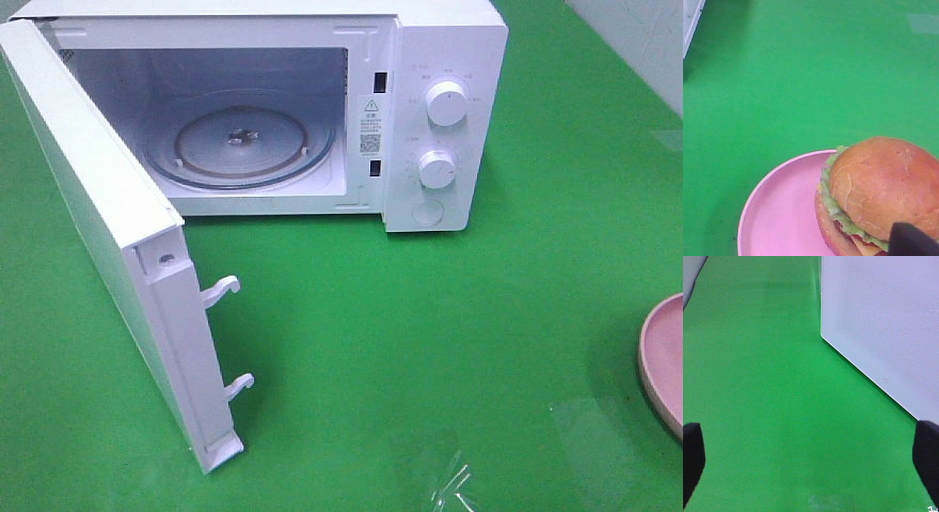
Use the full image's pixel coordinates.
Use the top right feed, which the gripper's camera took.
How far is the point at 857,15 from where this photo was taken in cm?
66.9

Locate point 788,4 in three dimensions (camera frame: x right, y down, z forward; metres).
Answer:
(-0.037, -0.199, 0.673)

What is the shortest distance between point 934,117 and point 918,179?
0.746 feet

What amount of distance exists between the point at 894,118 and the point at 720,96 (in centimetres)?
21.9

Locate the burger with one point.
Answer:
(888, 189)

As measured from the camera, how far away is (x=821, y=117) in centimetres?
50.8

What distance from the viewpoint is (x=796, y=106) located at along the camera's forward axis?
0.52 m

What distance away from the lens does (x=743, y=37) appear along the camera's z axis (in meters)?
0.60

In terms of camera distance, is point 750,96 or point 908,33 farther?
point 908,33

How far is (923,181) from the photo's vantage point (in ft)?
1.05

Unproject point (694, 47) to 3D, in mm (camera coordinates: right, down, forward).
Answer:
(-163, -114, 572)

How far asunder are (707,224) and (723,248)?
0.100 feet

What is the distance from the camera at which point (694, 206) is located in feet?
1.31

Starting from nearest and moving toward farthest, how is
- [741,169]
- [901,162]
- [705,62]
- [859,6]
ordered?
[901,162]
[741,169]
[705,62]
[859,6]

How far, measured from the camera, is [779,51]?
587 millimetres

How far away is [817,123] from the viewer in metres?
0.50

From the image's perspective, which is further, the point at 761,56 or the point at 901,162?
the point at 761,56

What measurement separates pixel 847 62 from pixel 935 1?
0.778ft
